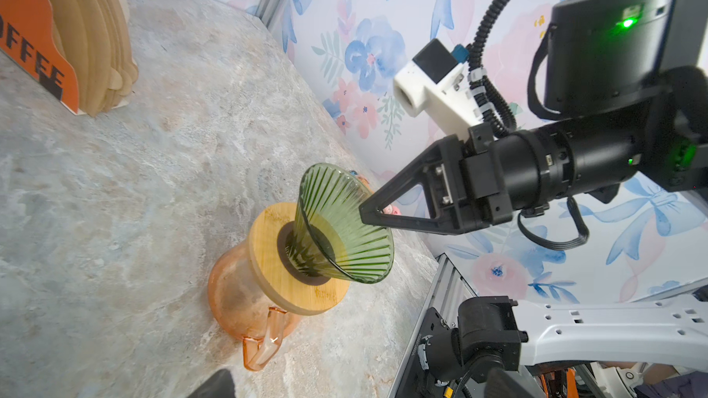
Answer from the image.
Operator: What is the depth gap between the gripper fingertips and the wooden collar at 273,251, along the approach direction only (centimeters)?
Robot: About 12.1cm.
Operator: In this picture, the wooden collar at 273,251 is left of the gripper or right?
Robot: Left!
